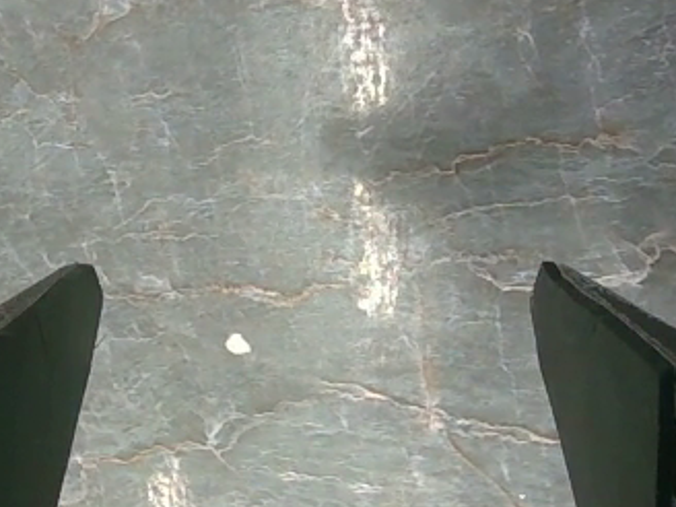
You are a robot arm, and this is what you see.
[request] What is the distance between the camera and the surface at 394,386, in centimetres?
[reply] About 21.0 cm.
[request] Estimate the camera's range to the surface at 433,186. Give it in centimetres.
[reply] About 18.8 cm.
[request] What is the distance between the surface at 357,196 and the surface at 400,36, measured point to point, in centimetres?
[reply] About 4.0 cm.
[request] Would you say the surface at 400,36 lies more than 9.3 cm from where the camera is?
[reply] Yes.
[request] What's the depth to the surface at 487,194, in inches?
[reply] About 7.2 in.
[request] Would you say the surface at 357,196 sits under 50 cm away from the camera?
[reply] Yes.
